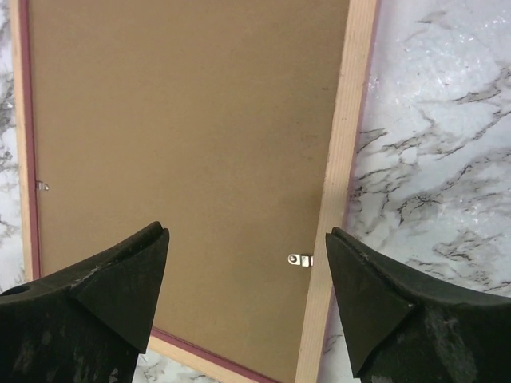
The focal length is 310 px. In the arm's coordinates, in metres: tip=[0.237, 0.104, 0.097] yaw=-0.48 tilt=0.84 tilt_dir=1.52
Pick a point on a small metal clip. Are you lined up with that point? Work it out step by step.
Small metal clip: at (299, 259)
Where the gripper would land if lowered vertically: (296, 209)
Gap right in the picture ≈ 0.002 m
Gap up in the picture ≈ -0.036 m
Picture right, in the arm's axes = (cos(yaw), sin(yaw)) = (cos(-0.48), sin(-0.48)) = (0.887, -0.462)
Picture up, in the arm's axes = (-sin(yaw), cos(yaw)) = (0.462, 0.887)
Move = gap right * picture right + gap up * picture up = 0.002 * (0.887, -0.462) + (-0.036) * (0.462, 0.887) = (-0.015, -0.033) m
Target = tip + move = (0.237, 0.104) + (-0.015, -0.033) = (0.222, 0.071) m
Length of the move = sqrt((-0.015)^2 + (-0.033)^2) = 0.036 m
Lined up (within 0.02 m)? 0.036 >= 0.02, so no
